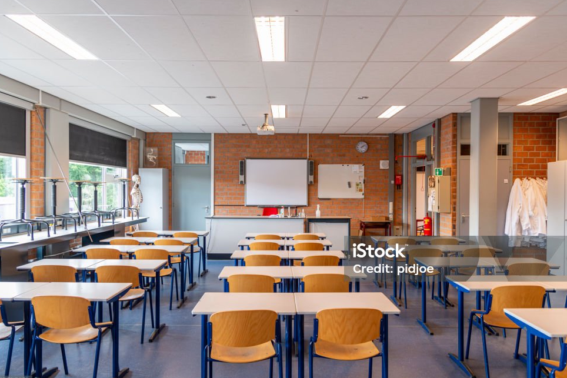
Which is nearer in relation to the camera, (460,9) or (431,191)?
(460,9)

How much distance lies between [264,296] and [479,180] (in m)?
4.13

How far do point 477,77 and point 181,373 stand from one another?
14.8 ft

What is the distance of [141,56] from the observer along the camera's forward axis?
348 centimetres

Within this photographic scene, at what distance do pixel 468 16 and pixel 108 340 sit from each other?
431cm

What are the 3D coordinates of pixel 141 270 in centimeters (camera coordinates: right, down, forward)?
(-144, 83, 333)

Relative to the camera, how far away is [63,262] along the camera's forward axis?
11.7ft

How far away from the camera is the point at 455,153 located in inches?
236

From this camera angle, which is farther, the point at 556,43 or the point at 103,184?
the point at 103,184

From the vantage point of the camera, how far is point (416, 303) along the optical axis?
4.22 metres

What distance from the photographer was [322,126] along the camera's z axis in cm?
728

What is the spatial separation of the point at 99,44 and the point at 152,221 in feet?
17.9

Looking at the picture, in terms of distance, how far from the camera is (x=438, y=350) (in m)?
3.00

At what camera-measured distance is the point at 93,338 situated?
235cm

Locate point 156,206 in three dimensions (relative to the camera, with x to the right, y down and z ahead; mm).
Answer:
(-3075, 416, 7955)

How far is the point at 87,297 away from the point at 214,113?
14.4ft

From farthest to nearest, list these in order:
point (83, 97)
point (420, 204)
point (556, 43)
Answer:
1. point (420, 204)
2. point (83, 97)
3. point (556, 43)

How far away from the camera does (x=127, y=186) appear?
25.0 feet

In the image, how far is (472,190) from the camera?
5.21 metres

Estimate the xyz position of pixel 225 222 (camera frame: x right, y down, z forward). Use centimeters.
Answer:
(-119, 69, 670)

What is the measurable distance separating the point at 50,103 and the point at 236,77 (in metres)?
3.13

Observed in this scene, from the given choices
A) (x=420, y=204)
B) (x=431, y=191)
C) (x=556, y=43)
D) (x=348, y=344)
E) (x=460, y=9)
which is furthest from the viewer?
(x=420, y=204)
